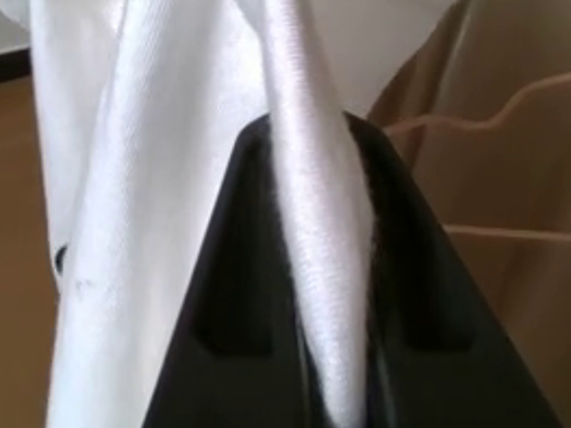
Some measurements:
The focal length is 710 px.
What's the z-distance of point column 454, row 53 from the camera? I need it in cm. Round it.
Answer:
73
Would you say point column 18, row 211 or point column 18, row 344 is farther from the camera?
Answer:
point column 18, row 211
Need depth of point column 530, row 74 from the camera. I need it in cm. Round it.
Answer:
66
What distance is point column 5, row 422 from the camera at? I need it in cm. Round it.
Answer:
118
Measure how far point column 5, row 422 and point column 454, row 53 are from each other. I need it in cm. Round it.
Answer:
95
